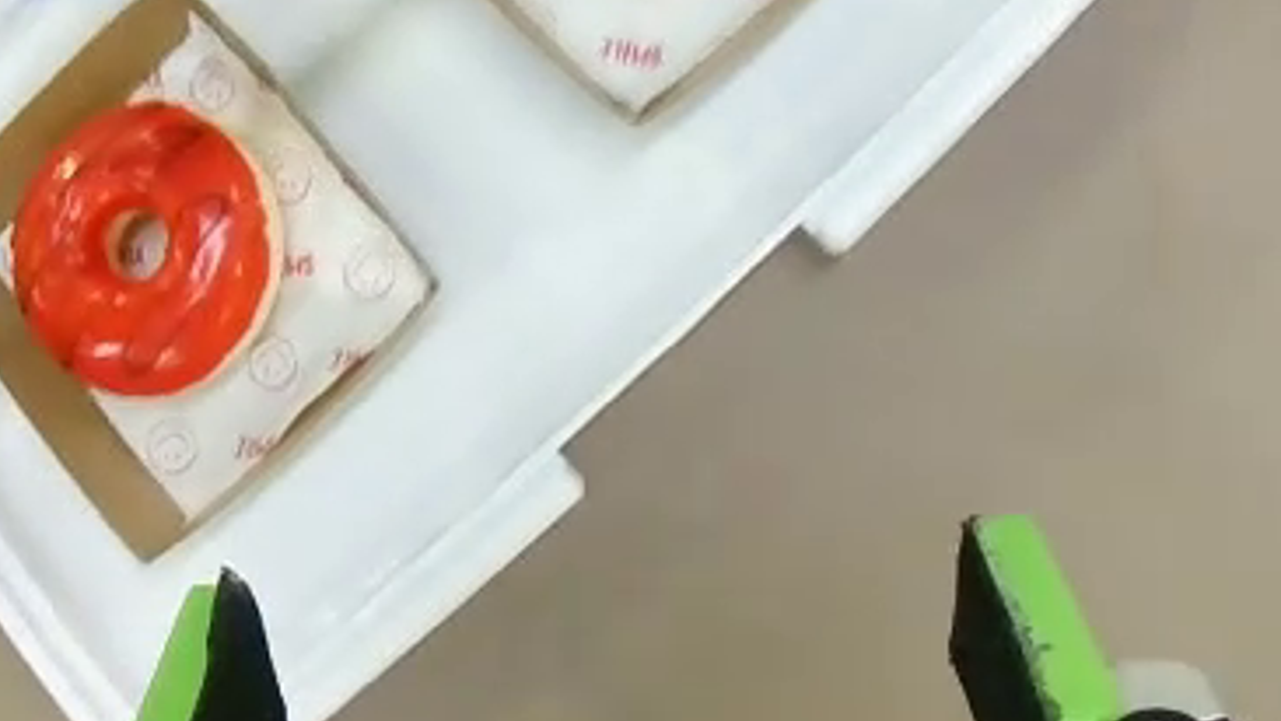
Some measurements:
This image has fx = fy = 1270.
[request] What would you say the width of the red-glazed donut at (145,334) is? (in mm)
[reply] 88 millimeters
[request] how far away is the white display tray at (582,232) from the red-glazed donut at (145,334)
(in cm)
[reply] 13.8 centimeters
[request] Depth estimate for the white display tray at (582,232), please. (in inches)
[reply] 15.3 inches
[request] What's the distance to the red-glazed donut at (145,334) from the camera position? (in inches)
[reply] 14.8 inches
